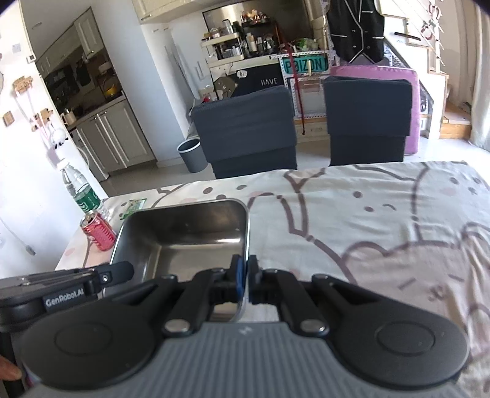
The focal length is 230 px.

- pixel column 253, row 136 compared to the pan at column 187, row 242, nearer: the pan at column 187, row 242
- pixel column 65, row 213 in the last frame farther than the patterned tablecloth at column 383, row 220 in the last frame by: 54.3 cm
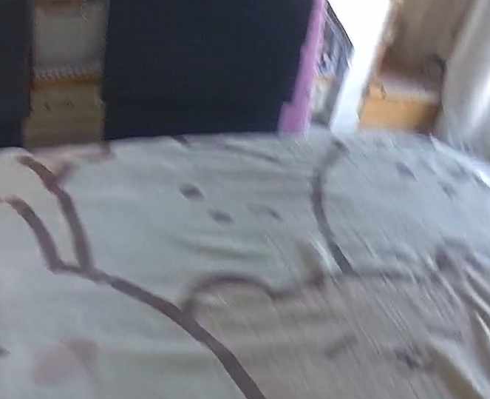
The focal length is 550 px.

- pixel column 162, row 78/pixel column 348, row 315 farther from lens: pixel column 162, row 78
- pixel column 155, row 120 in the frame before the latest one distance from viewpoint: 199.8 cm
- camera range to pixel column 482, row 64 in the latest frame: 261.1 cm
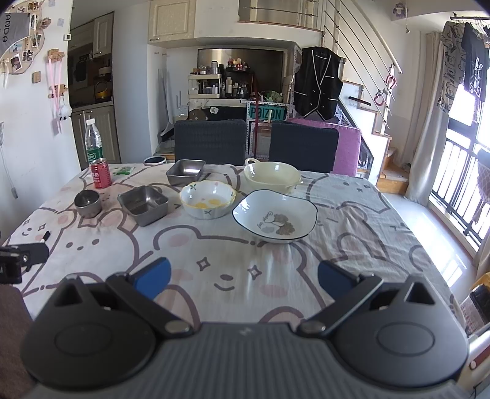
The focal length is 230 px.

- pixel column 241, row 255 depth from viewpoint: 46.1 cm
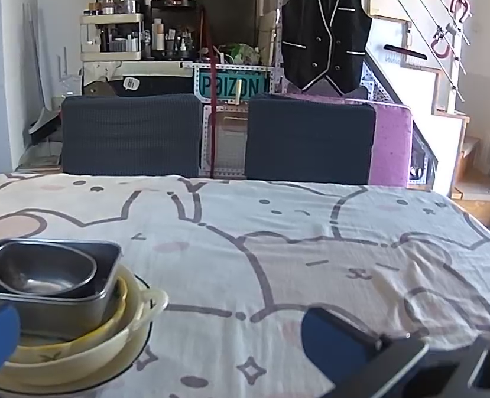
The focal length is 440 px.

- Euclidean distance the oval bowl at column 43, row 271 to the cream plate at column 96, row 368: 11.3 cm
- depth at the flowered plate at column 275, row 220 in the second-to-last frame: 56.4 cm
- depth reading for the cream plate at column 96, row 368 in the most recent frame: 32.3 cm
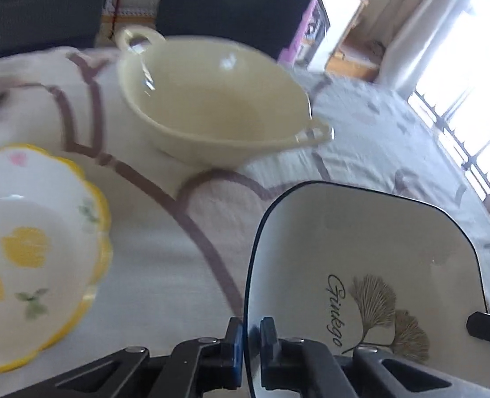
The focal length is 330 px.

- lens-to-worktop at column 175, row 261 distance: 22.1 cm
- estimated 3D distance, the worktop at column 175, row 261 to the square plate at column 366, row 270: 12.8 cm
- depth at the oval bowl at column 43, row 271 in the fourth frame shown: 37.6 cm
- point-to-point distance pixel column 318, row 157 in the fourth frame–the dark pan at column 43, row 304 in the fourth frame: 108.9 cm
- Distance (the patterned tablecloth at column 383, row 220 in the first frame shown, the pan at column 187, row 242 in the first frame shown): 34.7 cm
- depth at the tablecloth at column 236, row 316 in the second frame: 40.2 cm
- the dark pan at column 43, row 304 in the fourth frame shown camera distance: 29.7 cm
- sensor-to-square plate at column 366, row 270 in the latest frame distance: 20.0 cm
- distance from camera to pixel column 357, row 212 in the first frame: 39.6 cm
